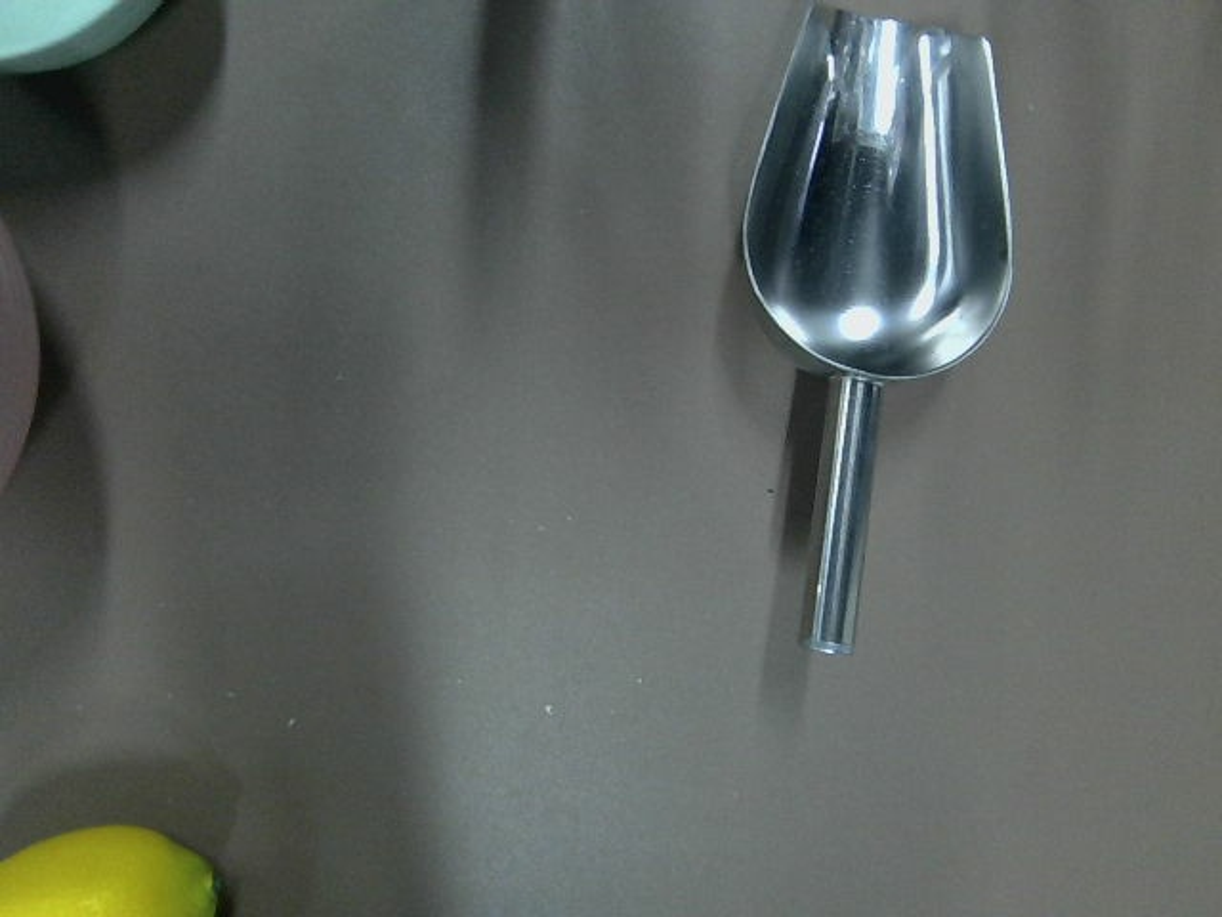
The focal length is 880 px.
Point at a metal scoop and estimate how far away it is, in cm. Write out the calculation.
Position in the image: (875, 228)
Opposite edges: (775, 332), (993, 324)
Apparent size = √((993 − 775)² + (332 − 324)²) = 218 px
True size ≈ 7.9 cm
Depth = focal length × true size ÷ apparent size = 880 × 7.9 ÷ 218 = 31.9 cm
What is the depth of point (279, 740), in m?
0.336
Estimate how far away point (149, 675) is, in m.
0.331
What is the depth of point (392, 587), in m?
0.337
